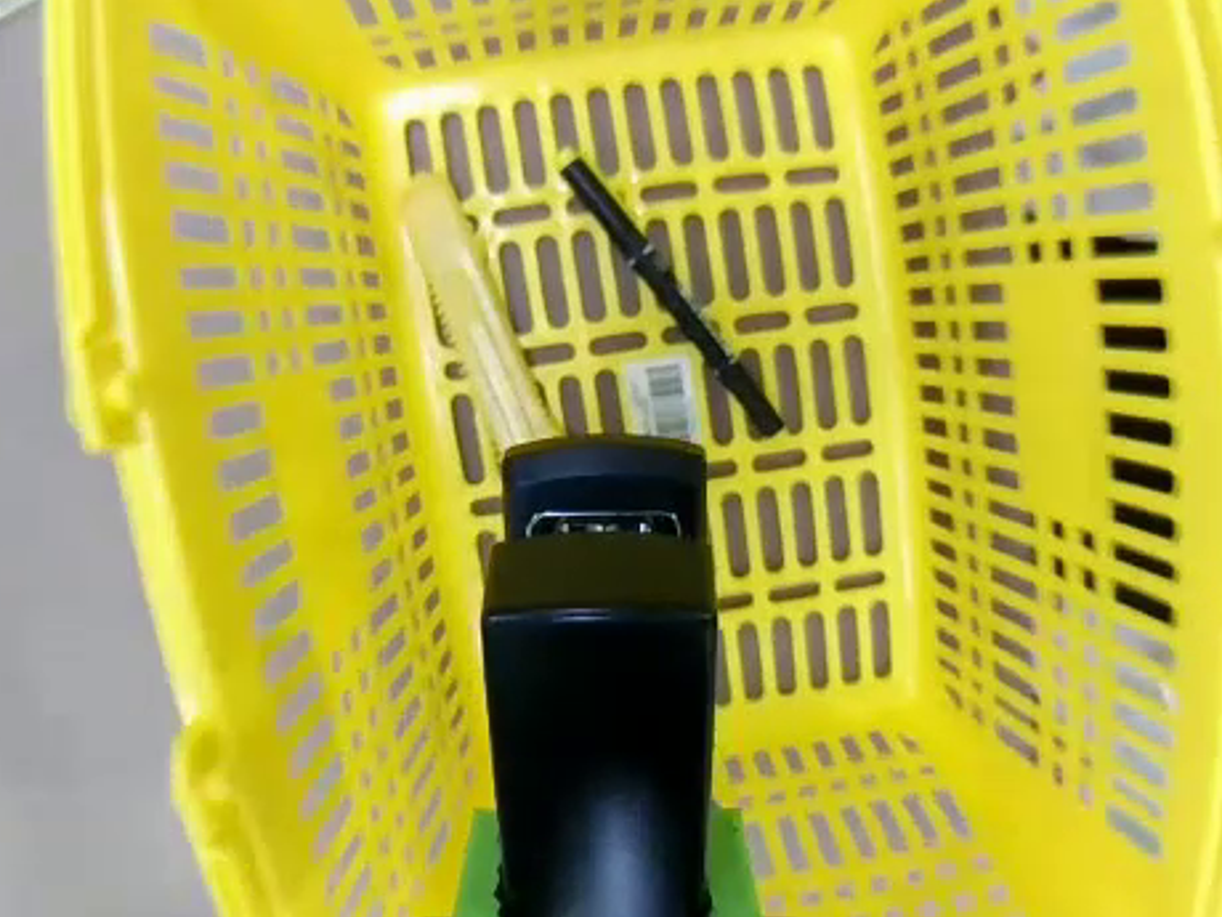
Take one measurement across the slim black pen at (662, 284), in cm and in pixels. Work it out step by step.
Actual span ≈ 11.0 cm
Edges: (568, 163), (777, 432)
Span in the image = sqrt((777 - 568)^2 + (432 - 163)^2) = 341 px
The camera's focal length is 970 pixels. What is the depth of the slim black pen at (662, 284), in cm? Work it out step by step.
Distance from the camera = focal length * actual span / span in the image = 970 * 11.0 / 341 = 31.3 cm
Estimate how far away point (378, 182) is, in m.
0.29
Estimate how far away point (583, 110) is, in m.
0.29
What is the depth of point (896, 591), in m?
0.33
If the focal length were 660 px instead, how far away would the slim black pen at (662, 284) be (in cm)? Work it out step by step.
Distance from the camera = focal length * actual span / span in the image = 660 * 11.0 / 341 = 21.3 cm
